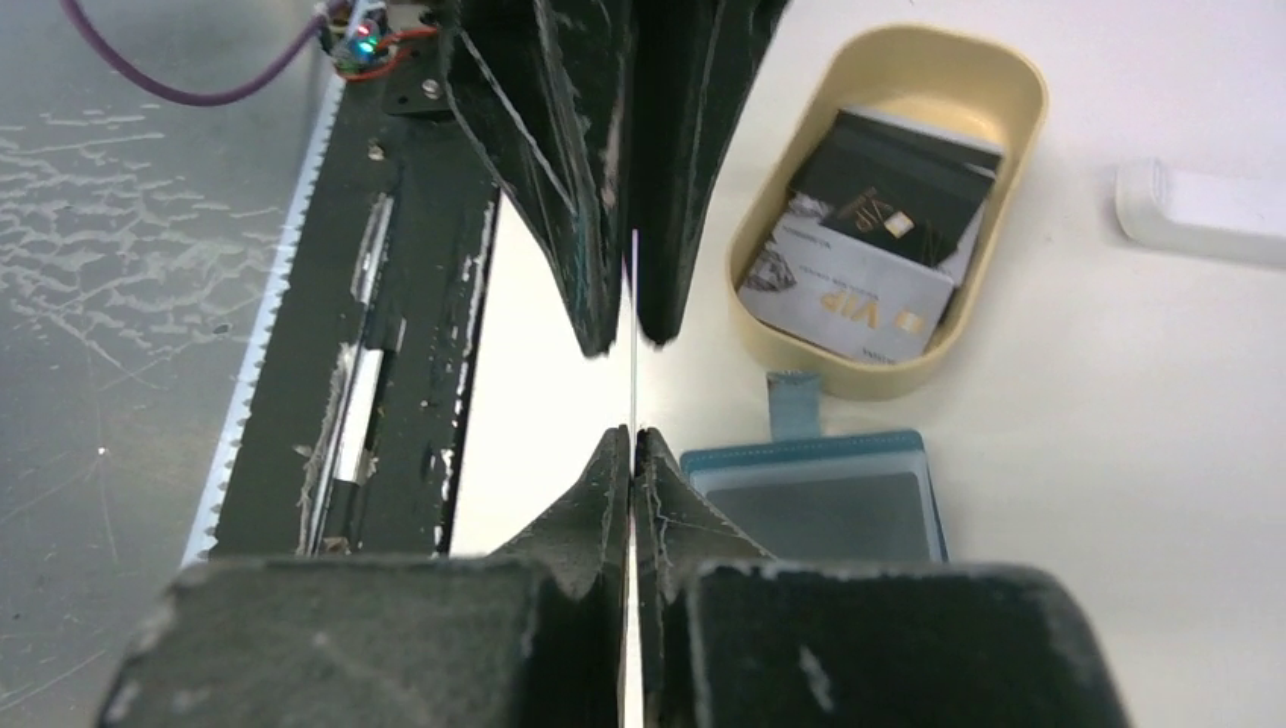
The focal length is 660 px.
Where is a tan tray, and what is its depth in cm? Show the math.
Location: (939, 76)
Endpoints: (776, 162), (993, 250)
Size in the image = sqrt((993 - 776)^2 + (250 - 162)^2) = 234 px
Physical size: about 10.8 cm
Depth = focal length * physical size / size in the image = 660 * 10.8 / 234 = 30.5 cm
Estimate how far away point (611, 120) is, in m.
0.128
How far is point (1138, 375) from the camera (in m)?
0.283
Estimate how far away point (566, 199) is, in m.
0.145
